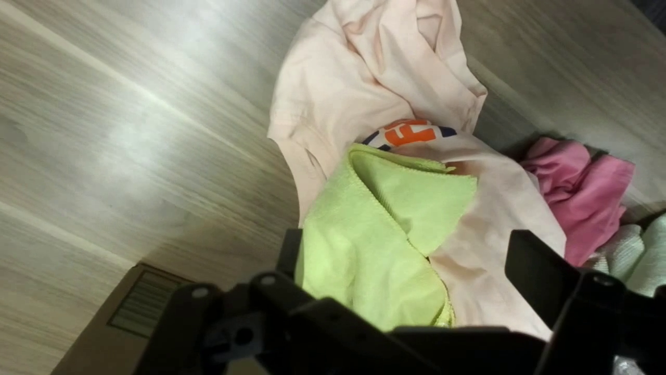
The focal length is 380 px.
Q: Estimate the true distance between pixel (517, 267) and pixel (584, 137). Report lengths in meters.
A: 0.27 m
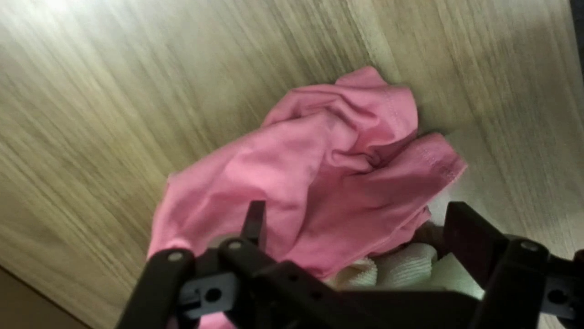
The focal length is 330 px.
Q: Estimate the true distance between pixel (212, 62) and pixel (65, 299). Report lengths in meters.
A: 0.22 m
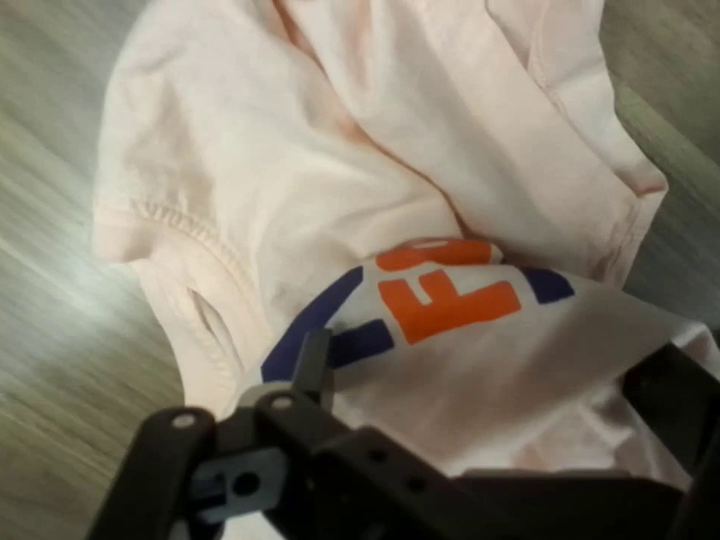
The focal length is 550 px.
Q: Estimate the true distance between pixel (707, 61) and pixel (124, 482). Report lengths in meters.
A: 0.20 m
